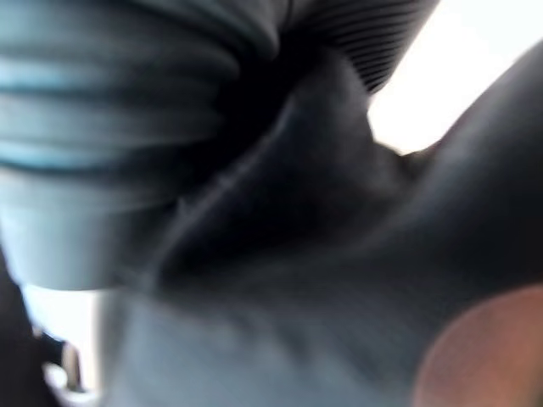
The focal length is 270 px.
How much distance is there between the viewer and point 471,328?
0.244ft

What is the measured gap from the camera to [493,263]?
3.25 inches

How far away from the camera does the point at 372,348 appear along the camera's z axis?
0.263 feet

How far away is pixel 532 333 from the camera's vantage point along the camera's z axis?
0.226 ft

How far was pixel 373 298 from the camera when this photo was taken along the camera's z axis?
0.085 m

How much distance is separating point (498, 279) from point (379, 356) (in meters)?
0.042

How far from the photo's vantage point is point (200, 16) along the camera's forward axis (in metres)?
0.099

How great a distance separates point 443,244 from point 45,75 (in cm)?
14.5

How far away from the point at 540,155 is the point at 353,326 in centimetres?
8.5

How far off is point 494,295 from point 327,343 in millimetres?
50

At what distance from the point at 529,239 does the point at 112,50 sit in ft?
0.482

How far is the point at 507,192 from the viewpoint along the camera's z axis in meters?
0.090

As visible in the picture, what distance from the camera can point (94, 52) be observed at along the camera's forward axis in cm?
8.8

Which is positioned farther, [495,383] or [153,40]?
[153,40]

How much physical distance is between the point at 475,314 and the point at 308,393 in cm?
5.4

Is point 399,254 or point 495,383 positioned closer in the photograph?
point 495,383

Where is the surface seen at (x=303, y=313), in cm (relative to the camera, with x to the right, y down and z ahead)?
(1.5, 3.3, 9.0)

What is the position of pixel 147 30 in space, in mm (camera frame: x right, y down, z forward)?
(-38, -64, 92)

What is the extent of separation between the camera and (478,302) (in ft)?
0.254

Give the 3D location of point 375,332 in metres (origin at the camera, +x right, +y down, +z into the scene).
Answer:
(0.035, 0.035, 0.081)

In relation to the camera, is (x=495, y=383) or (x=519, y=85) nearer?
(x=495, y=383)
